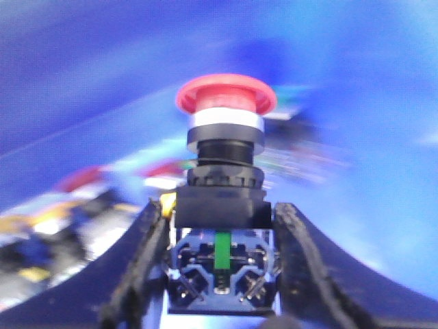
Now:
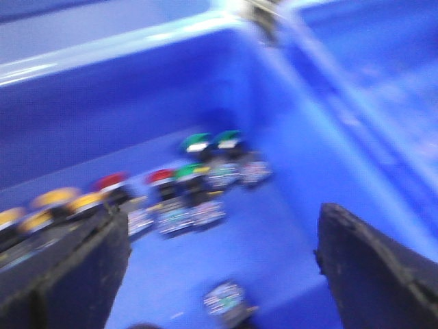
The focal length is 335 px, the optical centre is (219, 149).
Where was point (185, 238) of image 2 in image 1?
hidden
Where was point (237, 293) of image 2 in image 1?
out of view
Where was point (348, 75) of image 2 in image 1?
out of view
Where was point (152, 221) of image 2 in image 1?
hidden
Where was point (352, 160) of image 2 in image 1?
out of view
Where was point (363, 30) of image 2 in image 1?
out of view
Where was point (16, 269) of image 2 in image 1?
on the gripper
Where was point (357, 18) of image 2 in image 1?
out of view
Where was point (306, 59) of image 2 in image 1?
out of view
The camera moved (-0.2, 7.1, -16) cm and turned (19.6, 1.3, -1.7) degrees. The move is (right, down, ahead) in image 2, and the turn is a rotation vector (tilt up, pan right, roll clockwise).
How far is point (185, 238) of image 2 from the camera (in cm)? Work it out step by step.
Same point in image 1: hidden, so can't triangulate
Estimated depth ≈ 39.6 cm
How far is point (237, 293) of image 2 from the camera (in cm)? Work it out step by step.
Same point in image 1: out of view, so can't triangulate
Estimated depth ≈ 33.8 cm
